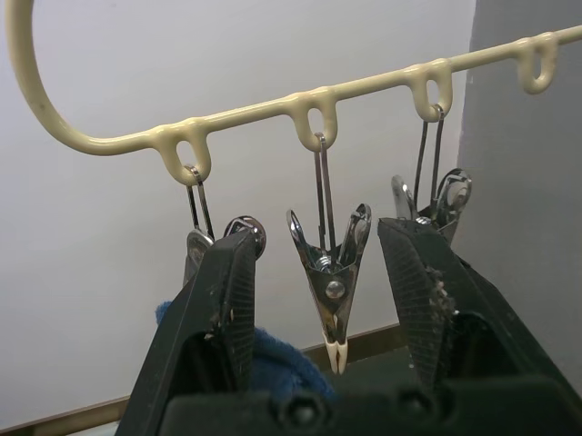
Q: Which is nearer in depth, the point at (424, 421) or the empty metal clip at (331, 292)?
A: I'd say the point at (424, 421).
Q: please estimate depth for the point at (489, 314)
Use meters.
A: It's 0.064m away.
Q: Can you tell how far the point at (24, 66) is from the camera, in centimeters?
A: 11.4cm or so.
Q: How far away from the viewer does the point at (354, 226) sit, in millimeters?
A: Estimated at 147mm.
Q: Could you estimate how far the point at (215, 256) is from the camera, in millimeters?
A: Close to 81mm.
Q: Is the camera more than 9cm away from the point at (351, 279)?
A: Yep
